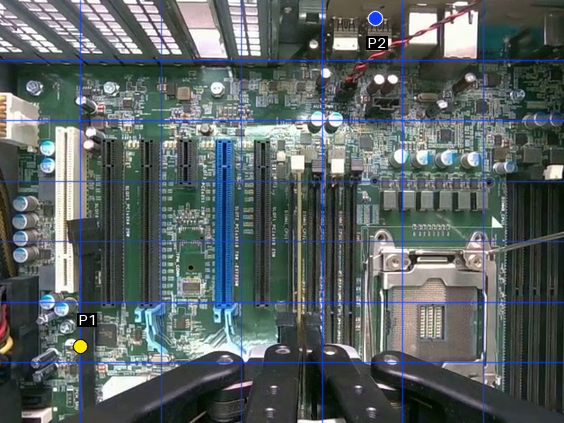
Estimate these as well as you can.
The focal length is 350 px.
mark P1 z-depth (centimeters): 18.6
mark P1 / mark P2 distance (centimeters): 23.1
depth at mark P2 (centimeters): 18.0
